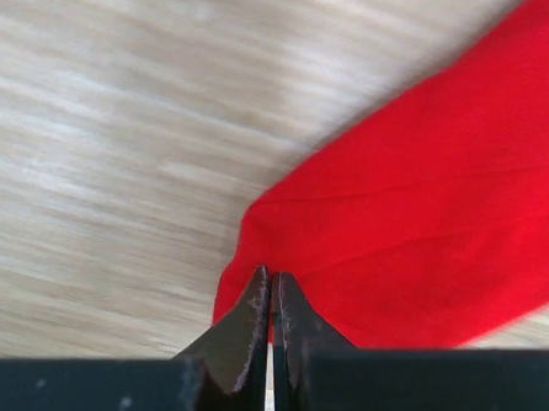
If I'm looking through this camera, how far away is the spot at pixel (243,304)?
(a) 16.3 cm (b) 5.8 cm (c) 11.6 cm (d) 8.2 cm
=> c
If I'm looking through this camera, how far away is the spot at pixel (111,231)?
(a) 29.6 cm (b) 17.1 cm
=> b
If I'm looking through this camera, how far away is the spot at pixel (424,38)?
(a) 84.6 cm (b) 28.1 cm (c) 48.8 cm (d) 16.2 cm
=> d
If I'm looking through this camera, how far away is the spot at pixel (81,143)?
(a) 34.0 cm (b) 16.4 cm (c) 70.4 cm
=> b
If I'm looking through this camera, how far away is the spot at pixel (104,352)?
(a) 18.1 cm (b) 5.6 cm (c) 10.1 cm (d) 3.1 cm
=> a
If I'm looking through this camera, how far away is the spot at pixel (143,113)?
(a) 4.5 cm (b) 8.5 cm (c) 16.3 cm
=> c
